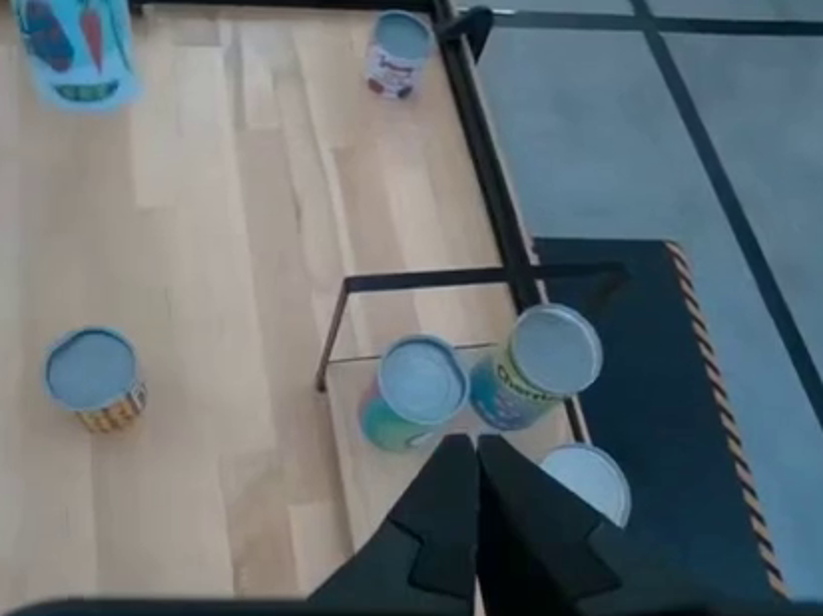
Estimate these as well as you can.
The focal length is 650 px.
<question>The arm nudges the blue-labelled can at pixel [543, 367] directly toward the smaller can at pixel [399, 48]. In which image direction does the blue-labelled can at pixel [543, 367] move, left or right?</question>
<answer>left</answer>
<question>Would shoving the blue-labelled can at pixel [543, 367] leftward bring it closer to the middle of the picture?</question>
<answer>yes</answer>
